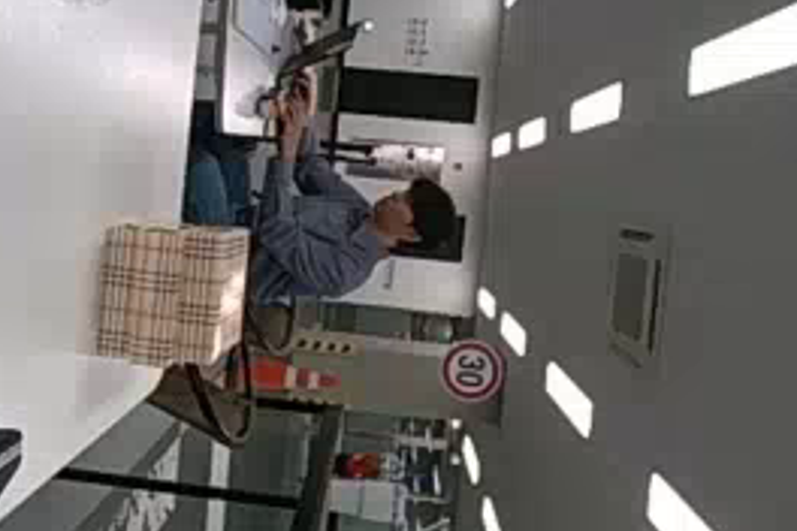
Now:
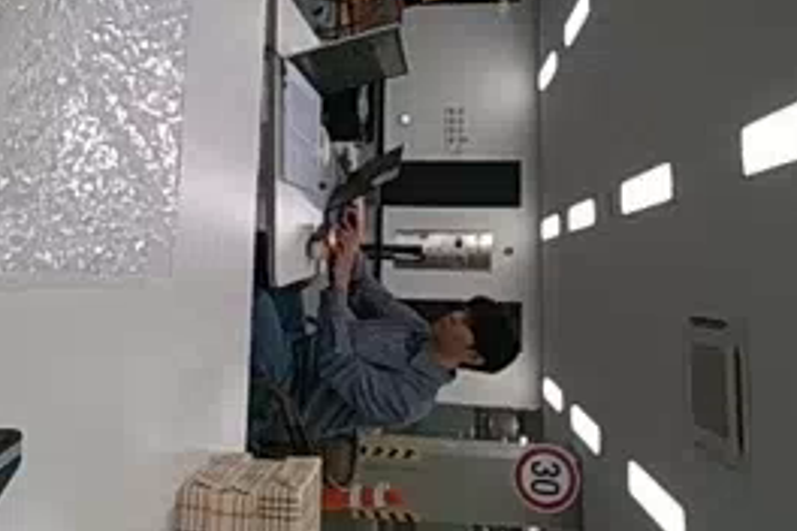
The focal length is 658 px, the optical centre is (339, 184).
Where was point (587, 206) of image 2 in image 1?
[537, 125]
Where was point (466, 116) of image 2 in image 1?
[429, 28]
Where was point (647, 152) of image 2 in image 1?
[602, 72]
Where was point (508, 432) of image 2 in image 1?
[441, 337]
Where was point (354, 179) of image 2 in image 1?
[309, 51]
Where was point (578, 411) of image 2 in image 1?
[508, 318]
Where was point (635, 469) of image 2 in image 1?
[553, 367]
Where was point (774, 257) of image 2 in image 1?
[705, 175]
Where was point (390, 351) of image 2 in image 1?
[332, 224]
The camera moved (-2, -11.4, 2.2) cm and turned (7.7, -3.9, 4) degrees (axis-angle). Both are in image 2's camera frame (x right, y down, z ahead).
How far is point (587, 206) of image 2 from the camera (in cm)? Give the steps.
Same point in image 1: (537, 125)
Lens distortion: small
Without the rotation = (537, 125) rotated by (-7.7, 3.9, -4) degrees = (584, 198)
Shift in y = 198 - 206 = -8 px, too small to triangulate
Depth by eye: about 729.3 cm
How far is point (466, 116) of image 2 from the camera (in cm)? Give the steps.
Same point in image 1: (429, 28)
Lens distortion: small
Without the rotation = (429, 28) rotated by (-7.7, 3.9, -4) degrees = (465, 110)
Shift in y = 110 - 116 = -6 px, too small to triangulate
Depth by eye: about 998.7 cm
